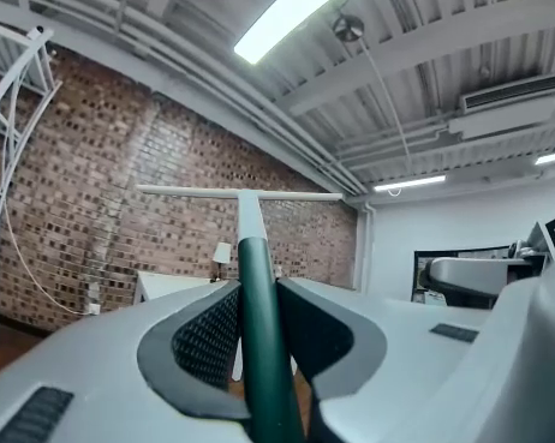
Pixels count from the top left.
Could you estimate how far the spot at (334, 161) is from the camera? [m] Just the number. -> 2.62
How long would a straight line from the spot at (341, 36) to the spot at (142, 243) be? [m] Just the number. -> 2.10
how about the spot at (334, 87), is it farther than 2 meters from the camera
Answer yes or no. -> No.
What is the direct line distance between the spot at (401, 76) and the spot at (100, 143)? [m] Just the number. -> 2.94
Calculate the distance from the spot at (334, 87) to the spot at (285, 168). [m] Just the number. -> 1.32
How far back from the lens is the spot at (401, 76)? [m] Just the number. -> 1.36
